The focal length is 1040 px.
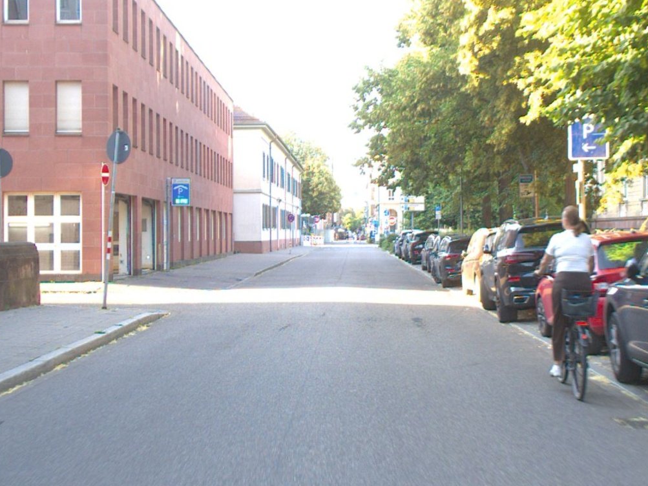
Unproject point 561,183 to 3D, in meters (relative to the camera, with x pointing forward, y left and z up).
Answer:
(36.88, -8.40, 2.03)

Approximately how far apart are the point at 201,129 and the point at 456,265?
22.4m

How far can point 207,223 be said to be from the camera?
176 ft

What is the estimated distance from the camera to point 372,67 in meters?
48.9

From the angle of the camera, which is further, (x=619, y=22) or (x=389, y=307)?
(x=389, y=307)

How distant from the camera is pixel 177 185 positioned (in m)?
39.0

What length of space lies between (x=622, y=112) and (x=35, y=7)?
17.8m

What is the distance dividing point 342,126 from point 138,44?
16.5 meters

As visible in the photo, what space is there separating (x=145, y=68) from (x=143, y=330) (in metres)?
19.5

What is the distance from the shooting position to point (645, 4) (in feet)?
60.4

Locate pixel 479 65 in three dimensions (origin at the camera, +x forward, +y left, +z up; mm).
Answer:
(30112, -4488, 4906)

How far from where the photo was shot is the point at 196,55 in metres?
48.3

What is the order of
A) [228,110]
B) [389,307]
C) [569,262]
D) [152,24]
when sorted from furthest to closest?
[228,110]
[152,24]
[389,307]
[569,262]

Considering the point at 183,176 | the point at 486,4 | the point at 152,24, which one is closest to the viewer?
the point at 486,4

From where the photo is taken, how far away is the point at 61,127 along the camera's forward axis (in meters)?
29.9

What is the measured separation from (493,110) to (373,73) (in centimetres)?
1736

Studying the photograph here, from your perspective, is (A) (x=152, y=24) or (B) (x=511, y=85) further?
(A) (x=152, y=24)

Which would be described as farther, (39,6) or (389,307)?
(39,6)

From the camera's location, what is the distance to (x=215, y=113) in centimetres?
5659

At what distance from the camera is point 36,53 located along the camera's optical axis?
97.4 ft

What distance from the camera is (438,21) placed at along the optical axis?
31.3 m

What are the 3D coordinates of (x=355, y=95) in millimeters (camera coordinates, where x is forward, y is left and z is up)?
(48050, -1458, 6499)

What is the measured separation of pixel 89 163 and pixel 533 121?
13.1 metres
